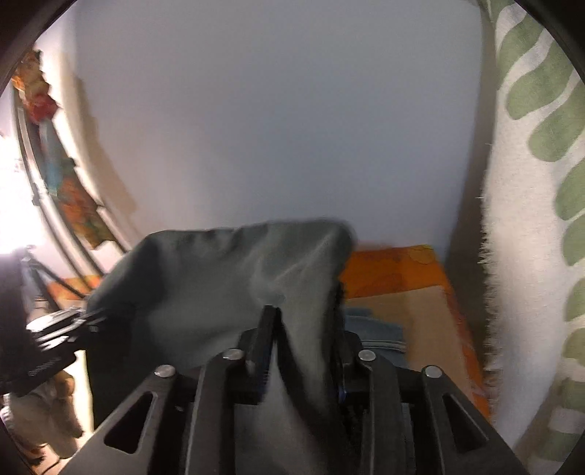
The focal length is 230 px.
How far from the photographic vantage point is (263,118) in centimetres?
19.8

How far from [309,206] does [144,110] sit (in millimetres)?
238

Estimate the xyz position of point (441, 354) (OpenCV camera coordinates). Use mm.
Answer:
(155, 108, 179)

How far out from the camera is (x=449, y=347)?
0.596 feet

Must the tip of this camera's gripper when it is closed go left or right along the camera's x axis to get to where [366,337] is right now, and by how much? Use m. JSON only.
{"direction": "right", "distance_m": 0.071}

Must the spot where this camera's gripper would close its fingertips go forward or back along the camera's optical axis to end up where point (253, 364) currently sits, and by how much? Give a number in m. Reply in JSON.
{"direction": "back", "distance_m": 0.055}

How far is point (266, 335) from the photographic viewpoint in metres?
0.09

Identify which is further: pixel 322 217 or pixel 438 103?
pixel 322 217

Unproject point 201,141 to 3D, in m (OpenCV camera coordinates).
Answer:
(-0.102, -0.122, 0.215)

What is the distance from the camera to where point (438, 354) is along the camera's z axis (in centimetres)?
18.0

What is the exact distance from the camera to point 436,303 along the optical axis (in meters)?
0.23

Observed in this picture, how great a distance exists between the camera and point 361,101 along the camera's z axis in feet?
0.58

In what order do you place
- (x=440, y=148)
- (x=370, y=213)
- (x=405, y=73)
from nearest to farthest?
(x=405, y=73) < (x=440, y=148) < (x=370, y=213)

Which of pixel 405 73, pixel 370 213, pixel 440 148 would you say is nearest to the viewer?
pixel 405 73

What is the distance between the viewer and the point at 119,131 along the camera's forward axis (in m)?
0.19

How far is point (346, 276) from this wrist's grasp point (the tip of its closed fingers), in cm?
17.2

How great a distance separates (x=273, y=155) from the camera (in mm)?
228

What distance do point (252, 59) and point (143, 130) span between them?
0.15 metres

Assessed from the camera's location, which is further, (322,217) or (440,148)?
(322,217)

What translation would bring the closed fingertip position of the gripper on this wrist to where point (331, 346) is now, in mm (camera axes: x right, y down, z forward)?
(15, 4, -40)

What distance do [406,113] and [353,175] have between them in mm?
94

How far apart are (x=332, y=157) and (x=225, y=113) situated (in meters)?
0.12

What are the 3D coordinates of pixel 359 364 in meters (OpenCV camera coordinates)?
(0.024, 0.042, 0.072)

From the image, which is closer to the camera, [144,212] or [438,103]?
[438,103]

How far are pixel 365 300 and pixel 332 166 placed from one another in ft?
0.52

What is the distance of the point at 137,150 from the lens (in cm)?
21.7

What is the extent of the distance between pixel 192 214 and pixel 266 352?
259 mm
